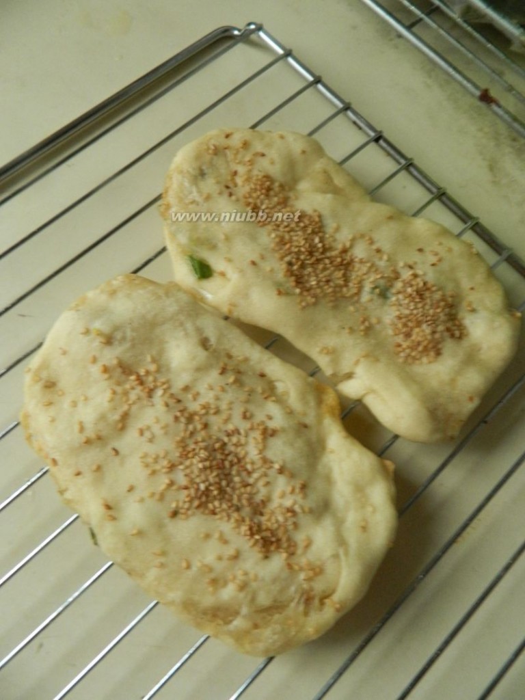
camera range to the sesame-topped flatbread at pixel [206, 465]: 35.4 cm
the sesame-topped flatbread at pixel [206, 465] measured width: 9.2 cm
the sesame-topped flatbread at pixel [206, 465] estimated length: 14.2 cm
